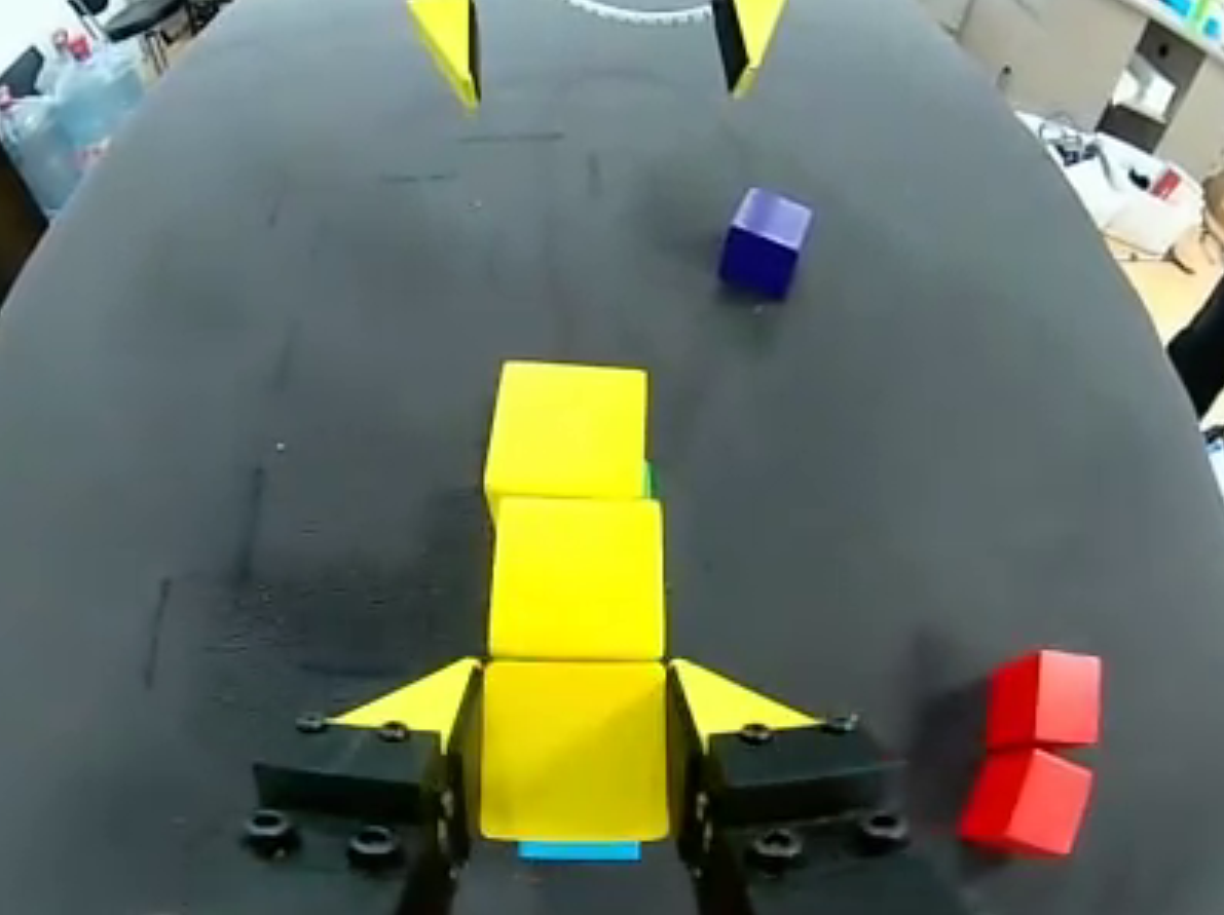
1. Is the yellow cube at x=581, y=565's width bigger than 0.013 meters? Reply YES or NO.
YES.
